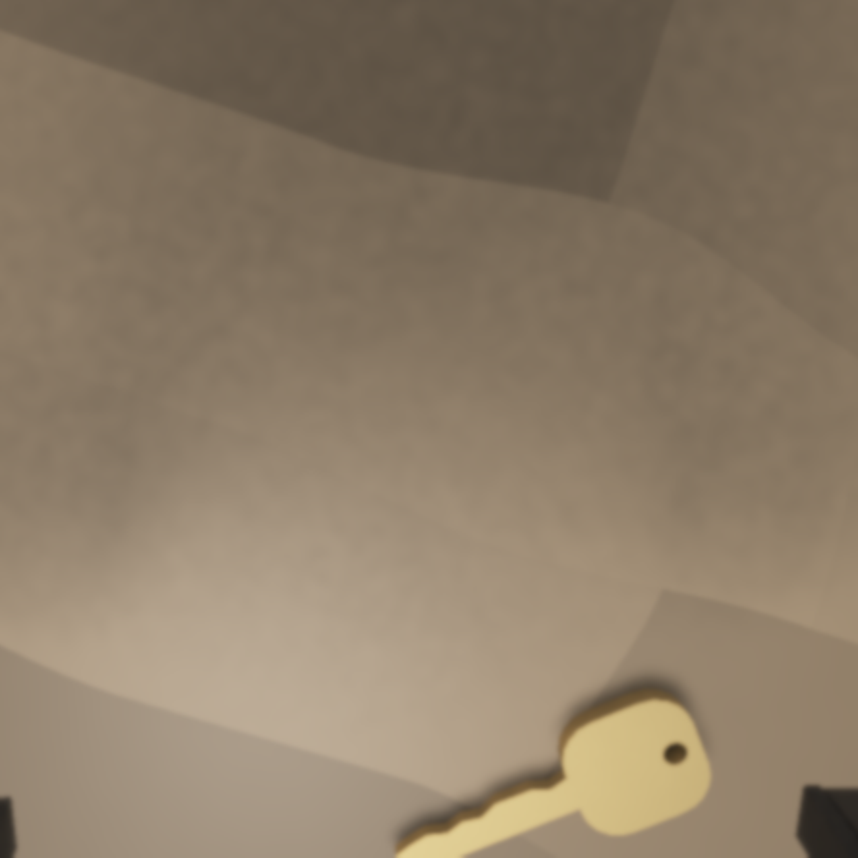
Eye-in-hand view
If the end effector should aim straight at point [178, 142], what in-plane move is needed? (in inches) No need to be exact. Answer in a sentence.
Shift 1 inch left and 3 inches up.
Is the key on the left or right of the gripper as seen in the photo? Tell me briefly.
Should be right.
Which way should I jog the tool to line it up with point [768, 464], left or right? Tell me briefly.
Right, I think.
